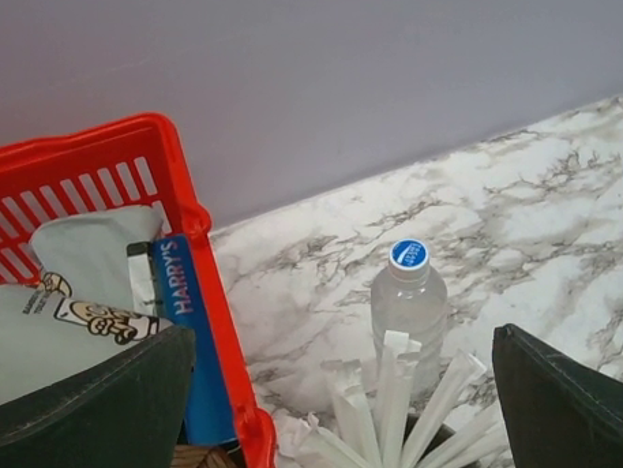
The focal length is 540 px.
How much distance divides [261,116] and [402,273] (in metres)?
0.306

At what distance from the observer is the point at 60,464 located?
0.087 m

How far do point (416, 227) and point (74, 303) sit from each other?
1.388ft

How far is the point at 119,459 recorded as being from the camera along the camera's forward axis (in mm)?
105

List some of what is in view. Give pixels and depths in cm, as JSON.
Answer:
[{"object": "blue box", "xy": [207, 392], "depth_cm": 35.0}]

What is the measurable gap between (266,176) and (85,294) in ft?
0.994

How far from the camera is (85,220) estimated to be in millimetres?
452

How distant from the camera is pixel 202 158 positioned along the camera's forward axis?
63.0cm

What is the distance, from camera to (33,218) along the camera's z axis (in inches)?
19.54

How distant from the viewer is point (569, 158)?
2.318 feet

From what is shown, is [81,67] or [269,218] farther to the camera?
[269,218]

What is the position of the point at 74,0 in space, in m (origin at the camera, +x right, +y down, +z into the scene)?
(-0.194, -0.192, 0.471)

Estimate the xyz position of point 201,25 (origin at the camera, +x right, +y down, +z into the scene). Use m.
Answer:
(-0.101, -0.193, 0.519)

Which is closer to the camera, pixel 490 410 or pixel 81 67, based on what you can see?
pixel 490 410

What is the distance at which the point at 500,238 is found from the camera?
2.090 feet

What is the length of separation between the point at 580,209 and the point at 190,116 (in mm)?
479

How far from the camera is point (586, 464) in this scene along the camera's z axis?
0.082 meters

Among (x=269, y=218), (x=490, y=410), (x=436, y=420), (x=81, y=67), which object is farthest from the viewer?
(x=269, y=218)
